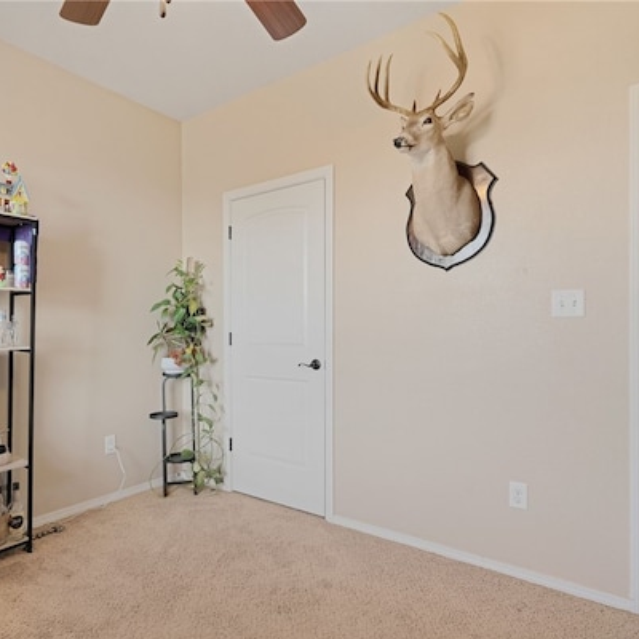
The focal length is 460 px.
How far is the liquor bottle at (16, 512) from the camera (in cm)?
246.9
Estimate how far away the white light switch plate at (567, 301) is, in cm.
203.1
